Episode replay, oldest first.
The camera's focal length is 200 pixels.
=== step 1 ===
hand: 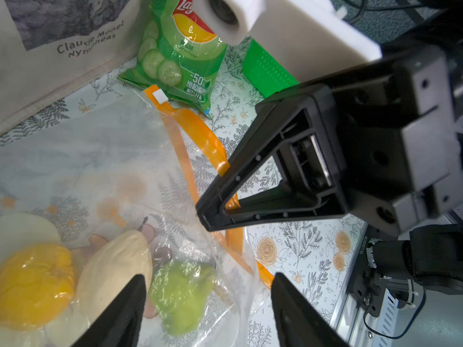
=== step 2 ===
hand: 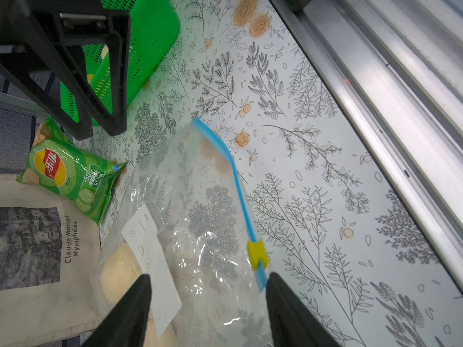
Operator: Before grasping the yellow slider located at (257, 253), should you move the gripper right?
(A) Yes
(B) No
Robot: A
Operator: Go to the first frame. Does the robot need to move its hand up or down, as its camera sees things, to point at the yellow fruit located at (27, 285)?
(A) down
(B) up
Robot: A
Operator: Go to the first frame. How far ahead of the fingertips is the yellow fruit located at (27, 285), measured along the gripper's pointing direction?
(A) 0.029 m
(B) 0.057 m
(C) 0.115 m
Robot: B
